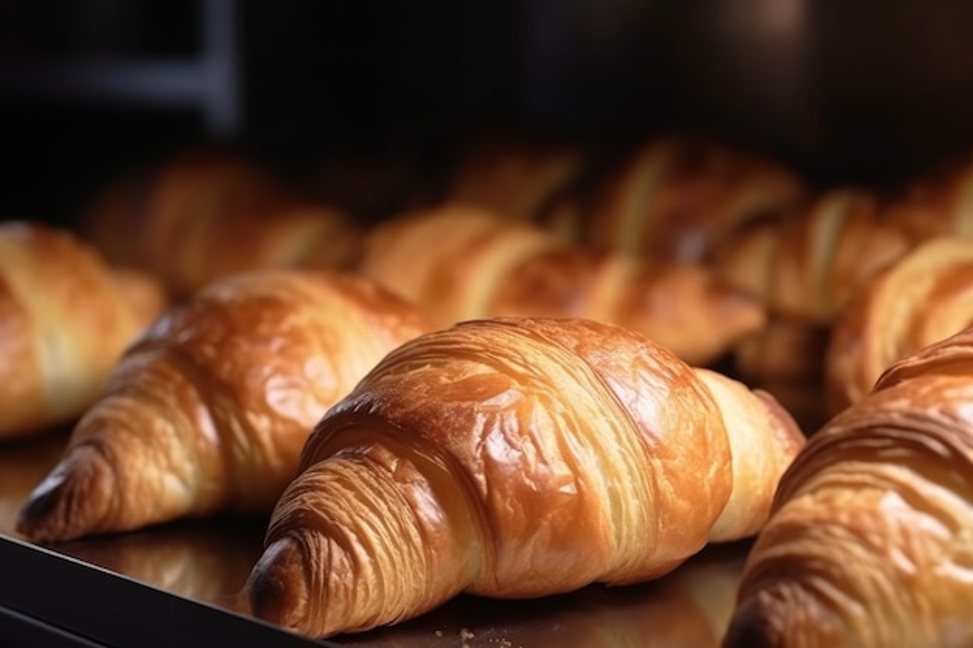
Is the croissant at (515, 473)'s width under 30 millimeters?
No.
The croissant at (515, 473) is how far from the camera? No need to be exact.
550 millimeters.
